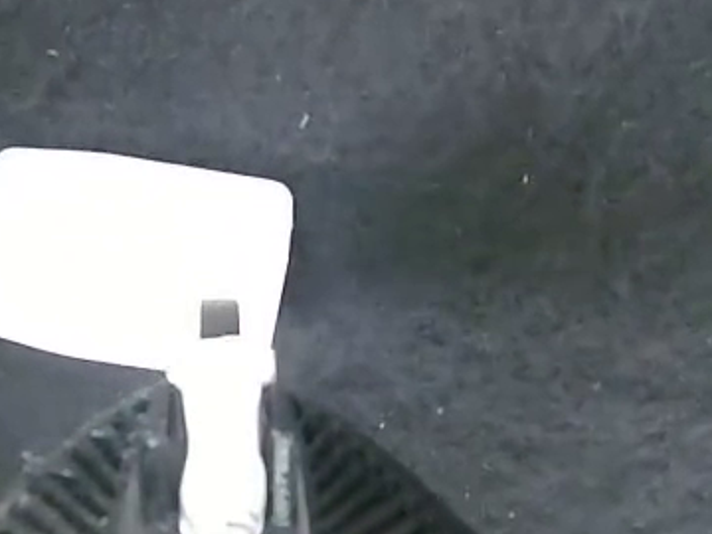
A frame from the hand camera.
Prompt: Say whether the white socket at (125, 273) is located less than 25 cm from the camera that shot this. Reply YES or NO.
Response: YES

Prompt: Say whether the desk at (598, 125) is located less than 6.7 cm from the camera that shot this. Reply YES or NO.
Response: NO

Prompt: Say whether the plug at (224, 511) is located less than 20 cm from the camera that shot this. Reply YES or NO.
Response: YES

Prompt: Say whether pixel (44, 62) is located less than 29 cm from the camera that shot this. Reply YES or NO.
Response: YES

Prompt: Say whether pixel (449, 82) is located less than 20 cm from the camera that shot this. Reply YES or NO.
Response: YES

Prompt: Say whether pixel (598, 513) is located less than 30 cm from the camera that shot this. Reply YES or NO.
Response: YES

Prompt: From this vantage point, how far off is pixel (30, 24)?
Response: The camera is separated from pixel (30, 24) by 13.0 cm.

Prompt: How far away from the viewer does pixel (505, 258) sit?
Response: The estimated depth of pixel (505, 258) from the camera is 15.7 cm.

